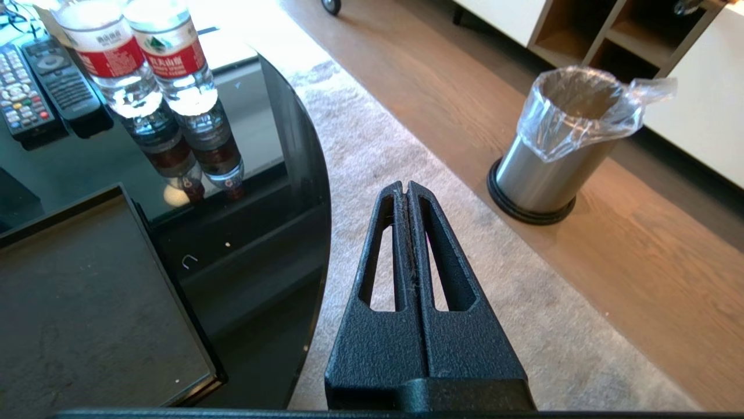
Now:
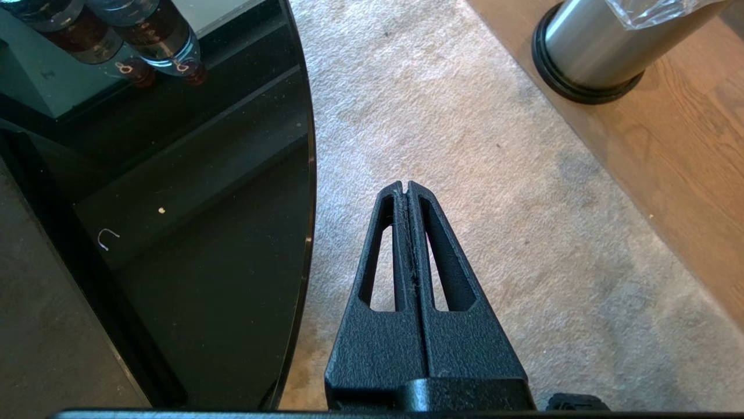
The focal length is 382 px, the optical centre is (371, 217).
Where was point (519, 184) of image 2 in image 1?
[490, 287]
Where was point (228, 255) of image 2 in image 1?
[270, 272]
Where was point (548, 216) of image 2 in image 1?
[518, 314]
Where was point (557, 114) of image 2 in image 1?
[514, 233]
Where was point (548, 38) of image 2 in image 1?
[499, 178]
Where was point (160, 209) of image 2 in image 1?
[227, 244]
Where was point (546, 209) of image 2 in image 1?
[515, 308]
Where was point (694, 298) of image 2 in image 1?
[664, 389]
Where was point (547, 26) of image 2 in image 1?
[496, 170]
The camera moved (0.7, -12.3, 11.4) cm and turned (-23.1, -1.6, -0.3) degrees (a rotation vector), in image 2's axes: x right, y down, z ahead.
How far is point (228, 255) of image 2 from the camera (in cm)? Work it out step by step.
In image 1: (270, 272)
Lens distortion: small
With the camera's turn undone = (270, 272) rotated by (23.1, 1.6, 0.3) degrees = (279, 115)
Parallax in y = 115 - 255 = -140 px
Pixels from centre = 115 - 217 = -102 px
Depth = (focal length · move down - pixels from centre · move ahead) / parallax = (382 · (-12.3) - (-102) · 11.4) / (-140) = (-4698.6 - (-1162.8)) / (-140) = -3535.8 / (-140) = 25.3 cm
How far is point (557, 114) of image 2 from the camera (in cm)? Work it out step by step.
In image 1: (514, 233)
Lens distortion: small
With the camera's turn undone = (514, 233) rotated by (23.1, 1.6, 0.3) degrees = (537, 73)
Parallax in y = 73 - 114 = -41 px
Pixels from centre = 73 - 217 = -144 px
Depth = (focal length · move down - pixels from centre · move ahead) / parallax = (382 · (-12.3) - (-144) · 11.4) / (-41) = (-4698.6 - (-1641.6)) / (-41) = -3057 / (-41) = 74.6 cm
